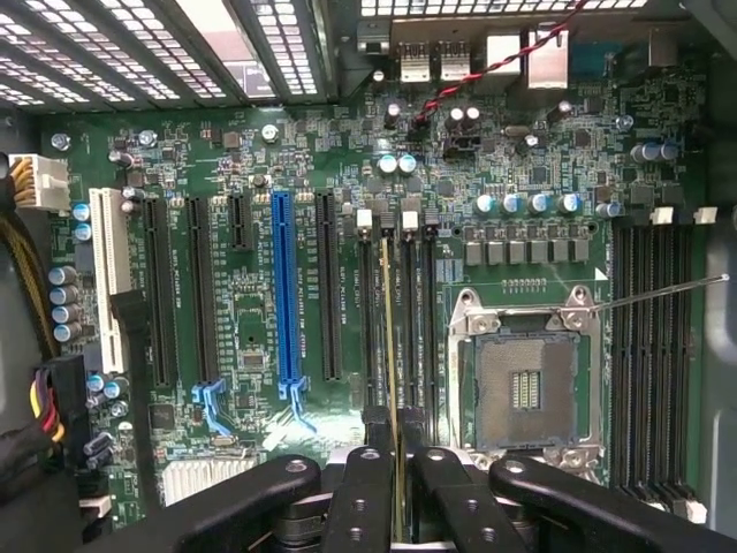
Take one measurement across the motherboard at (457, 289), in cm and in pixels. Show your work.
Real size: about 31.3 cm
Edge pixels: (71, 317), (701, 272)
Apparent size = sqrt((701 - 71)^2 + (317 - 272)^2) = 632 px
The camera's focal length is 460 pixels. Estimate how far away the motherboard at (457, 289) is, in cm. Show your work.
Depth = focal length * real size / apparent size = 460 * 31.3 / 632 = 22.8 cm
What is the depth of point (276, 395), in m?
0.23
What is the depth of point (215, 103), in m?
0.21
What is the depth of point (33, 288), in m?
0.21
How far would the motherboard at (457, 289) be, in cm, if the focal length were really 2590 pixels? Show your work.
Depth = focal length * real size / apparent size = 2590 * 31.3 / 632 = 128.3 cm
